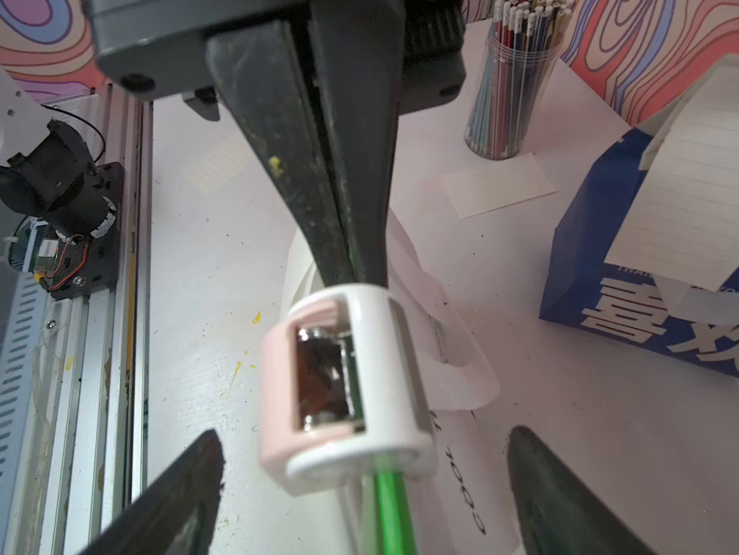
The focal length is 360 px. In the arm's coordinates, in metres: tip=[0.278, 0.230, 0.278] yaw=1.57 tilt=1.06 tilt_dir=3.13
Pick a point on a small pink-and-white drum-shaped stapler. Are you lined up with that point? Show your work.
Small pink-and-white drum-shaped stapler: pixel (349, 395)
Where the gripper would land if lowered vertically: (371, 447)
Error right in the image ≈ -0.006 m
Error up in the image ≈ 0.007 m
Image right, in the arm's axes = (cos(yaw), sin(yaw)) = (cos(1.57), sin(1.57)) = (0.001, 1.000)
Image up, in the arm's axes = (-sin(yaw), cos(yaw)) = (-1.000, 0.001)
Move = error right × image right + error up × image up = -0.006 × (0.001, 1.000) + 0.007 × (-1.000, 0.001) = (-0.007, -0.006) m
Goal = tip + move = (0.278, 0.230) + (-0.007, -0.006) = (0.271, 0.224) m
Length of the move = √((-0.007)² + (-0.006)²) = 0.009 m
Lined up (within 0.02 m)? 0.009 < 0.02, so yes
